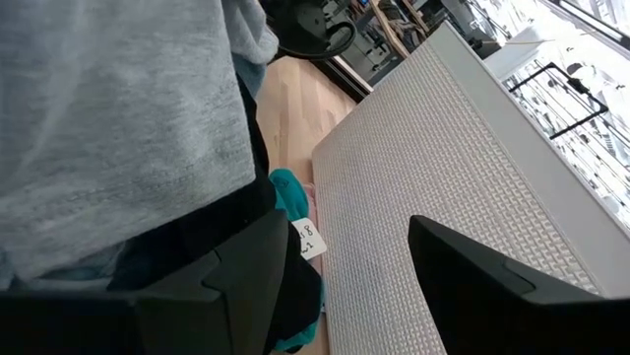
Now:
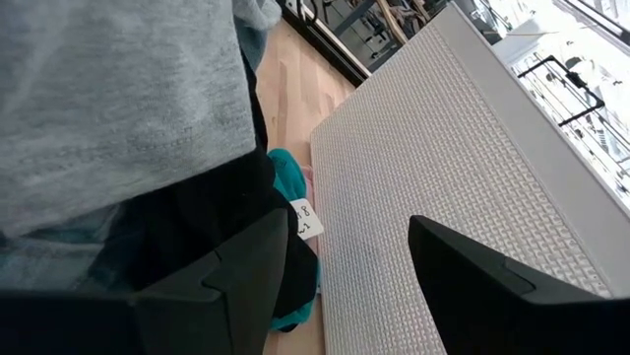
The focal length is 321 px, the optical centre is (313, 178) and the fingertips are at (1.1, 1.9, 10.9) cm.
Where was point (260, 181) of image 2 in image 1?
[262, 207]
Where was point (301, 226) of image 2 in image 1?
[304, 245]
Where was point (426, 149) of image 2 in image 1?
[426, 166]
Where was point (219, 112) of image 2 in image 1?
[219, 147]
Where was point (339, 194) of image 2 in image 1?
[341, 212]
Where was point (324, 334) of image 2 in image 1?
[329, 353]
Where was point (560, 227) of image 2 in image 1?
[559, 244]
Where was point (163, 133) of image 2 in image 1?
[166, 173]
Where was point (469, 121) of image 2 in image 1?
[466, 138]
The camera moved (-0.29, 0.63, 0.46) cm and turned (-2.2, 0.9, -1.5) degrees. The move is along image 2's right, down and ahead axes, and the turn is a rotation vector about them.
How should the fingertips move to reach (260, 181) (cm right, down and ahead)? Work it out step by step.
In image 1: (262, 207)
Lens distortion: small
Without the rotation = (262, 207) rotated by (2.2, -0.9, 1.5) degrees = (256, 193)
Parallax in y = 193 - 181 = 12 px
Pixels from centre = 193 - 178 = 15 px
Depth = (focal length × move down - pixels from centre × move ahead) / parallax = (321 × 0.63 - 15 × 0.46) / 12 = (202.23 - 6.9) / 12 = 195.33 / 12 = 16.3 cm
Right of the camera = (x - centre x) × depth / focal length = (260 - 313) × 16.3 / 321 = -2.7 cm
Down from the camera = (y - centre y) × depth / focal length = (181 - 178) × 16.3 / 321 = 0.2 cm
Offset = (right, down, depth) - fingertips = (-2.7, 0.2, 16.3) - (1.1, 1.9, 10.9) = (-3.8, -1.7, 5.4) cm
If I closed now, would that point be between the fingertips? no
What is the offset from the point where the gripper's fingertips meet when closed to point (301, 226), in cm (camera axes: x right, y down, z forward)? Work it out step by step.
In image 1: (304, 245)
Lens distortion: small
Without the rotation = (304, 245) rotated by (2.2, -0.9, 1.5) degrees = (297, 232)
Parallax in y = 232 - 226 = 6 px, too small to triangulate
Depth ≈ 26.0 cm
Right of the camera = (x - centre x) × depth / focal length = (301 - 313) × 26.0 / 321 = -1.0 cm
Down from the camera = (y - centre y) × depth / focal length = (226 - 178) × 26.0 / 321 = 3.9 cm
Offset = (right, down, depth) - fingertips = (-1.0, 3.9, 26.0) - (1.1, 1.9, 10.9) = (-2.1, 2.0, 15.1) cm
If I closed now, would that point be between the fingertips? no
